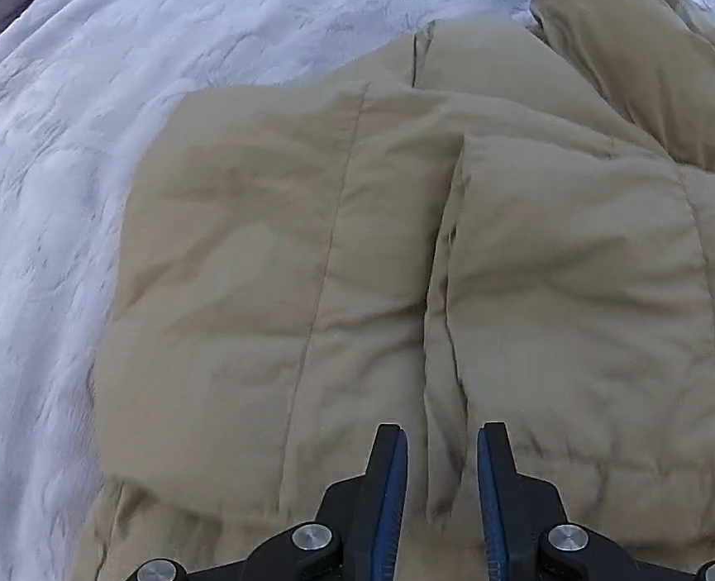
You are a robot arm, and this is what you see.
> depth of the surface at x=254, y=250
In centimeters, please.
17.5 cm
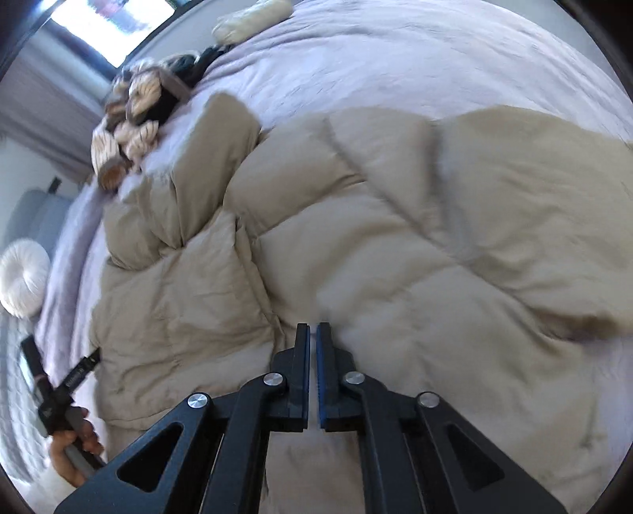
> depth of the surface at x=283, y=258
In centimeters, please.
12.9 cm
